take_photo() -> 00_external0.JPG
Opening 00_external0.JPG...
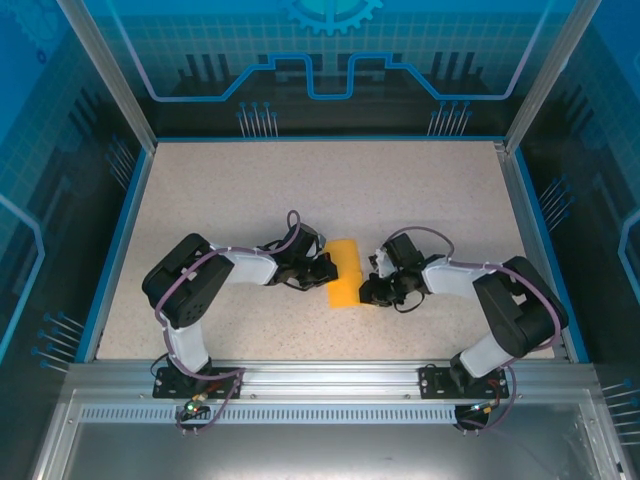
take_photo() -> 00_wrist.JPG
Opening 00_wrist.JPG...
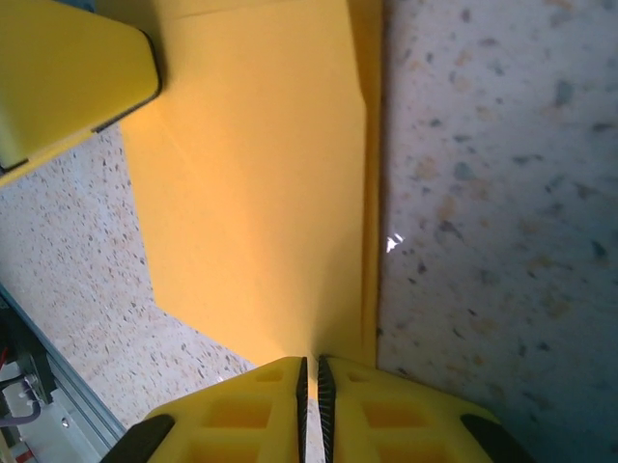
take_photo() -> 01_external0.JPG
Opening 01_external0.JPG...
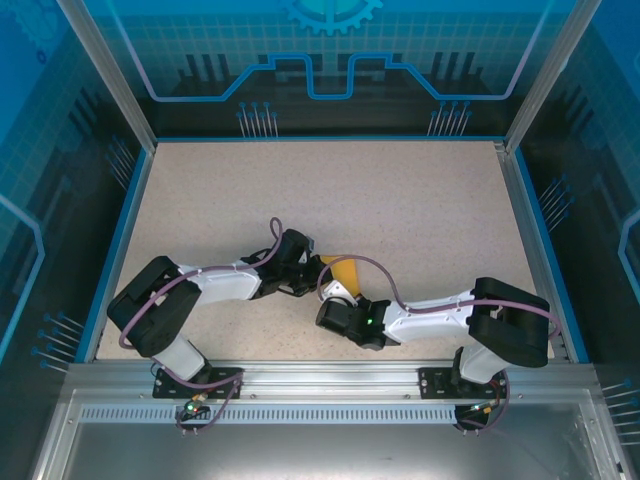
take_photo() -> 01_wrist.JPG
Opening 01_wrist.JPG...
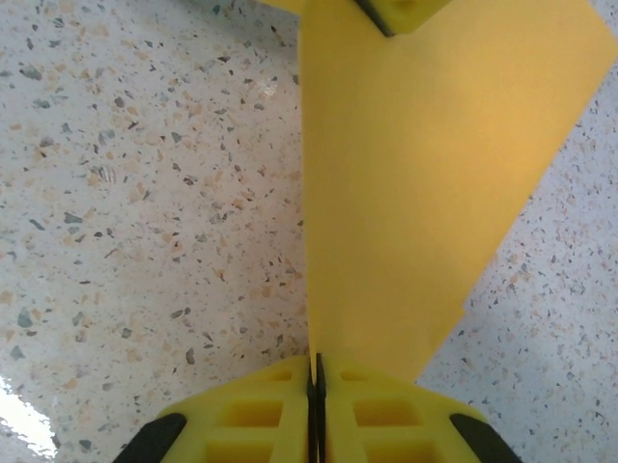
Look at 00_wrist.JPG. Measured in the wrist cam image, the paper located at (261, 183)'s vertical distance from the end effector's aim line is 0.045 m up.
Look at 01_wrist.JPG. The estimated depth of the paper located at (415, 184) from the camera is 0.123 m.
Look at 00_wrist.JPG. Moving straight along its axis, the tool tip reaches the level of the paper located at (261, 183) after 0.013 m.
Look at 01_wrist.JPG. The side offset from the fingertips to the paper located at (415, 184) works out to 0.033 m right.
